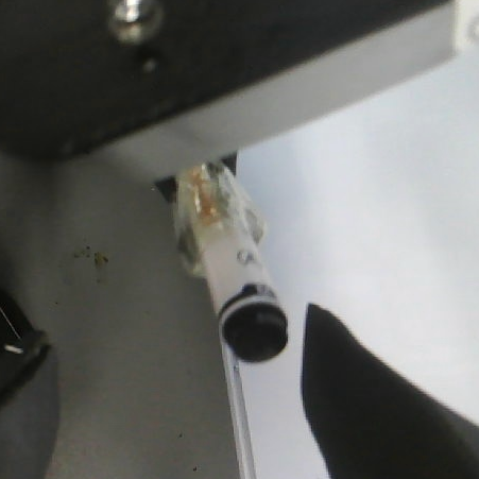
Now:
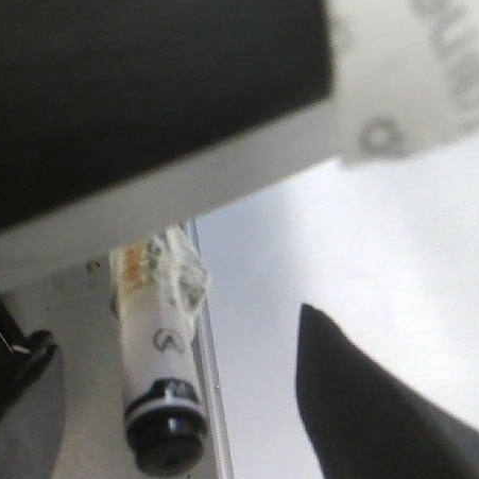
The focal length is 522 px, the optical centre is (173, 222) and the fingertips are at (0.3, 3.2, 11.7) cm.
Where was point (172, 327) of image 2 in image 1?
[250, 249]
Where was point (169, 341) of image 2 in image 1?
[249, 258]
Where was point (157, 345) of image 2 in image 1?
[241, 261]
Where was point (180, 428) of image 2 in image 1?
[266, 319]
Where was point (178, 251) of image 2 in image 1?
[241, 198]
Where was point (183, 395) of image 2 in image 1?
[267, 295]
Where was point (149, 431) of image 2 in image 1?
[242, 321]
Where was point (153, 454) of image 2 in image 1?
[247, 339]
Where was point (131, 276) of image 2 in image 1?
[207, 213]
